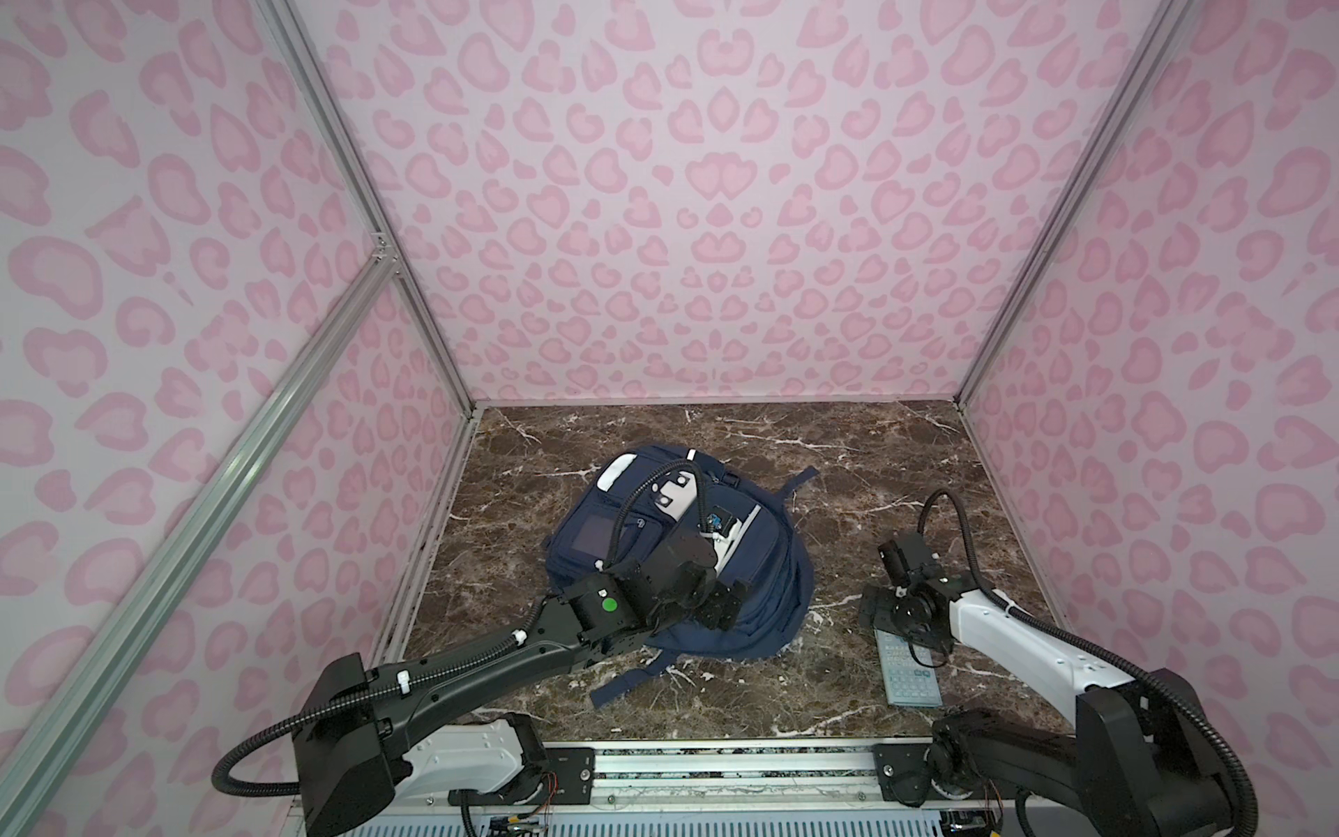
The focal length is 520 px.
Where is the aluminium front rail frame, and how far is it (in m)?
(672, 782), 0.749 m
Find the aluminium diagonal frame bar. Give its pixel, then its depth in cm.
(281, 386), 71.0 cm
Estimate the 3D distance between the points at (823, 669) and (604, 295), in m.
0.803
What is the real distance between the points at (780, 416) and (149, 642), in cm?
104.7
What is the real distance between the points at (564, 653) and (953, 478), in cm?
90.3
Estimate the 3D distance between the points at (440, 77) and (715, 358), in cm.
68.3
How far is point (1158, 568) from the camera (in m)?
0.776
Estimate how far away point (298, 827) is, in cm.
72.2
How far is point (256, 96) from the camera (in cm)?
69.0
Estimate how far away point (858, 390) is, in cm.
125.8
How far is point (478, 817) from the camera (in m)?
0.721
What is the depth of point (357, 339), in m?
0.898
